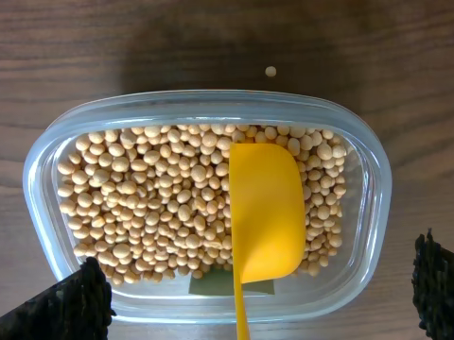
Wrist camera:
L/R offset from the fingertips to the yellow long-handled plastic scoop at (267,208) (millimetres; positive means right):
+7
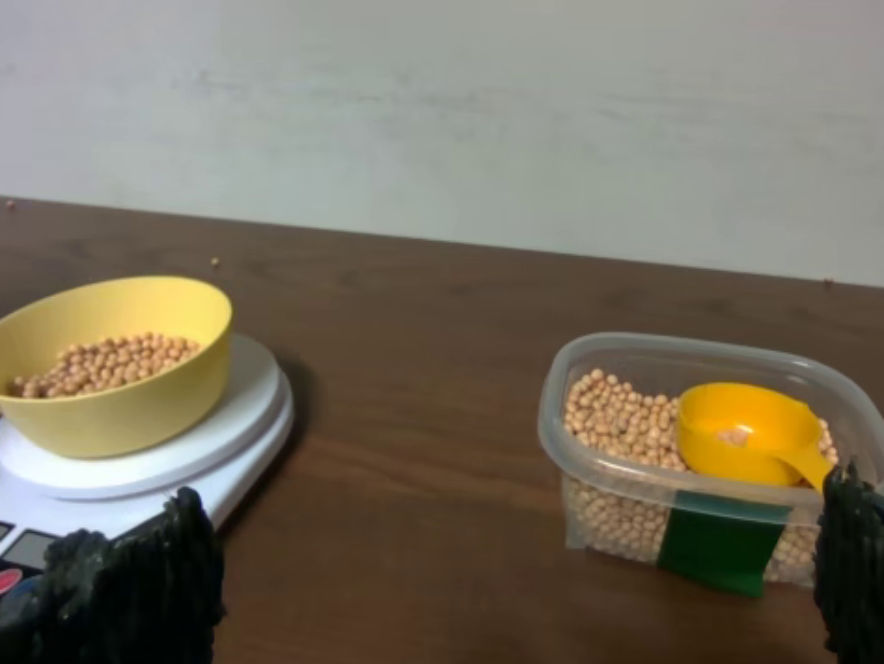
L/R offset from the fingertips to the bowl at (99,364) (millimetres; use signs: + is right):
-227
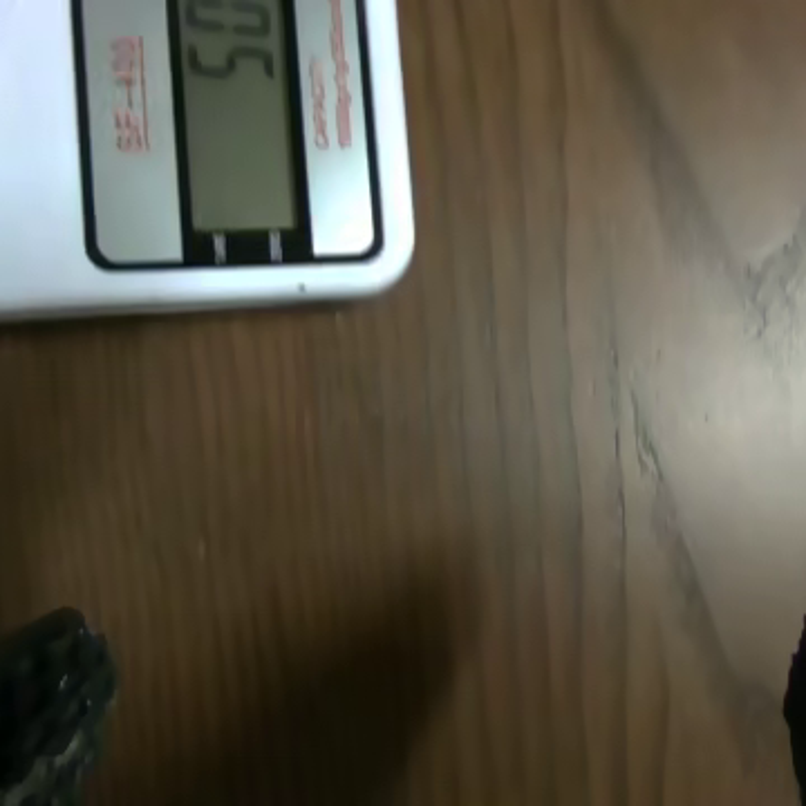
L/R offset from the fingertips to the scale at (30,202) (millimetres; count right as positive):
-79
